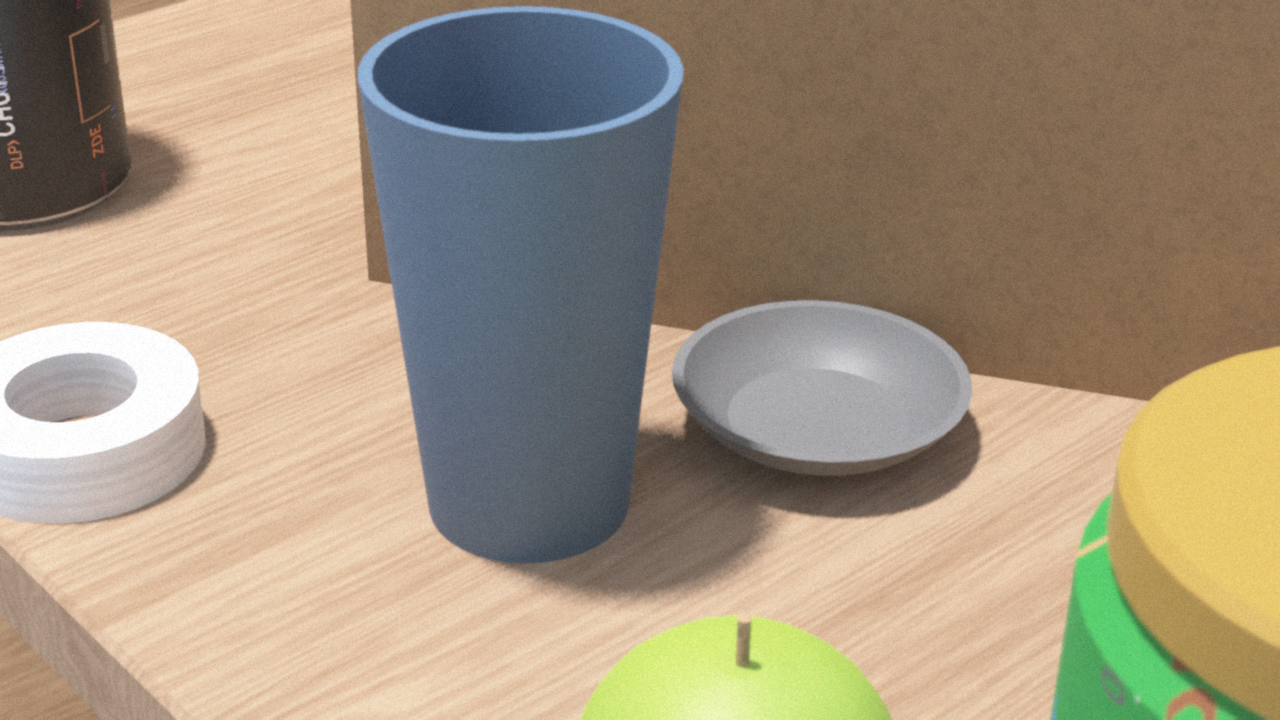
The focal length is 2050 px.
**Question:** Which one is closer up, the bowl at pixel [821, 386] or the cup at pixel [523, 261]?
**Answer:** The cup

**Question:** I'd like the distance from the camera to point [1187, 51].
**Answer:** About 19.2 inches

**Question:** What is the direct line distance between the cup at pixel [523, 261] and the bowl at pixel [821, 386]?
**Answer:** About 5.3 inches

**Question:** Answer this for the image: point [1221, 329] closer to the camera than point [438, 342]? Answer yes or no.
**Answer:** No

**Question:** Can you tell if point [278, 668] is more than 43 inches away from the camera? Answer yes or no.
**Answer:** No

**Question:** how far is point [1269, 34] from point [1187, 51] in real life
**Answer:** About 0.7 inches

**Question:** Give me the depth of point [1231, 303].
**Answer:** About 20.4 inches

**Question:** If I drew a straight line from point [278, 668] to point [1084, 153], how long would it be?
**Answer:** About 9.1 inches

